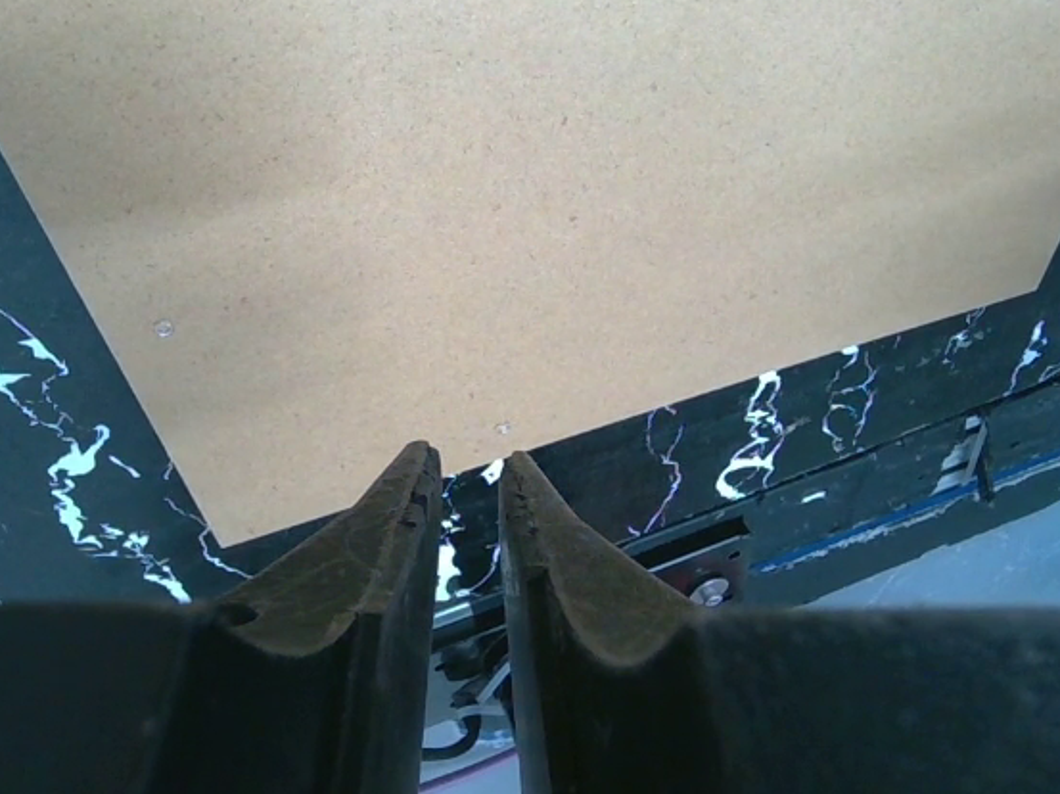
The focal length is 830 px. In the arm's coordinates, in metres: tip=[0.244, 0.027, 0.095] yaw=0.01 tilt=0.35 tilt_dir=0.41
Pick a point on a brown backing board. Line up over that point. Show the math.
Brown backing board: pixel (514, 162)
Going straight down, the gripper lands at: (370, 234)
Gap right in the picture ≈ 0.036 m
Gap up in the picture ≈ 0.014 m
Picture right, in the arm's axes = (cos(yaw), sin(yaw)) = (cos(0.01), sin(0.01)) = (1.000, 0.010)
Picture up, in the arm's axes = (-sin(yaw), cos(yaw)) = (-0.010, 1.000)
Move = gap right * picture right + gap up * picture up = 0.036 * (1.000, 0.010) + 0.014 * (-0.010, 1.000) = (0.036, 0.014) m
Goal = tip + move = (0.244, 0.027) + (0.036, 0.014) = (0.280, 0.041) m
Length of the move = sqrt(0.036^2 + 0.014^2) = 0.039 m
Lined up before the move (within 0.02 m)? 0.039 >= 0.02, so no
